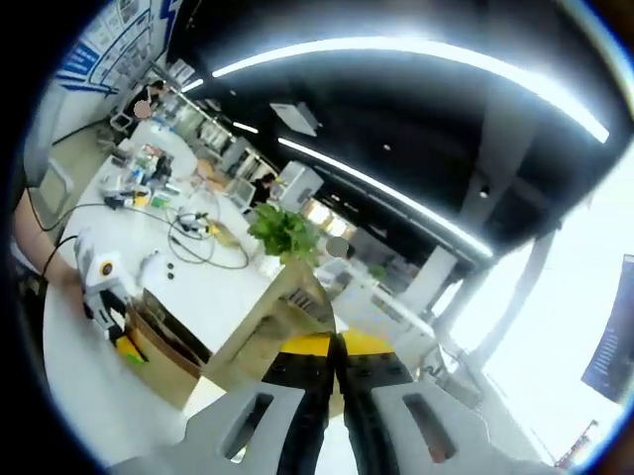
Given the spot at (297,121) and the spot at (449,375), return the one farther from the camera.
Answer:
the spot at (297,121)
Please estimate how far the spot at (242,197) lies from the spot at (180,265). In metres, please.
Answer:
3.00 m
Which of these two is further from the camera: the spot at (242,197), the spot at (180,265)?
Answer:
the spot at (242,197)
